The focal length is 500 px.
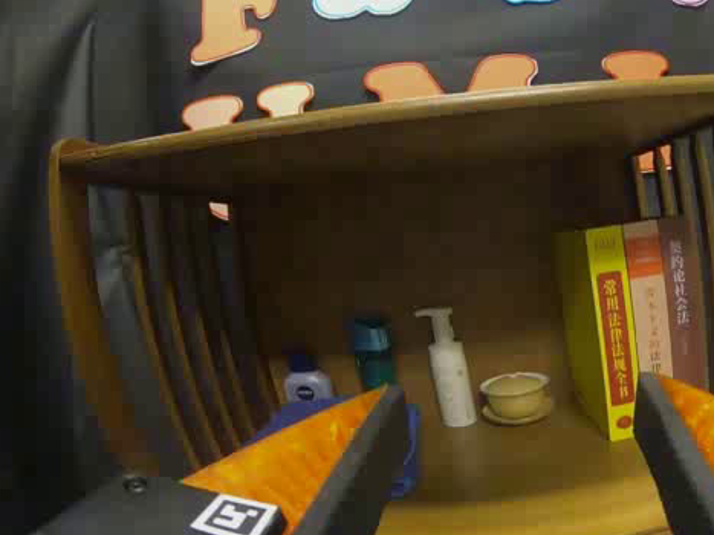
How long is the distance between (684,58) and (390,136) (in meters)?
1.11

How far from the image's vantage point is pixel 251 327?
684 millimetres

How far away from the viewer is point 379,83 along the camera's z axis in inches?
42.39

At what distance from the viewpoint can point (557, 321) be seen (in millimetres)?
633

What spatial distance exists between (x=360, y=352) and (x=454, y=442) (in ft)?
0.58

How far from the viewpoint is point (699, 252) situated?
0.44m

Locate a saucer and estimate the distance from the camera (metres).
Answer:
[535, 416], 0.576 metres

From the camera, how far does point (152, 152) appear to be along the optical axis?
0.35 metres

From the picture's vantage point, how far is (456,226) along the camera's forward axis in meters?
0.65

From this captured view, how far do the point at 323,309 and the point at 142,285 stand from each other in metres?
0.29

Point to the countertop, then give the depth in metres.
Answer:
(526,492), 0.434 metres

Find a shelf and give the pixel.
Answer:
(427, 133)

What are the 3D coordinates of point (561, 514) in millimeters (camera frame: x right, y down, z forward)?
(159, 267, 379)

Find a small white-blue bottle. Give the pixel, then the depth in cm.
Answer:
[308, 376], 66.3 cm

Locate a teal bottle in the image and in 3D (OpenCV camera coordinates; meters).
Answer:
(373, 352), at (0.017, 0.123, 0.634)

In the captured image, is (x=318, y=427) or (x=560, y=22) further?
(x=560, y=22)

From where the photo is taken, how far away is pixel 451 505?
17.48 inches

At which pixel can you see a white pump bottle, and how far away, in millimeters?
[447,369], 622 millimeters

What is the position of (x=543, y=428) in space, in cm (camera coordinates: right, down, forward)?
(21.4, 23.9, 56.8)

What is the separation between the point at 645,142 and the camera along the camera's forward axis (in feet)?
1.66

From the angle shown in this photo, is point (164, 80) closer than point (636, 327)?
No

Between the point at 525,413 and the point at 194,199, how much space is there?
0.49 meters

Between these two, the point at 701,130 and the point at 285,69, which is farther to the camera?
the point at 285,69
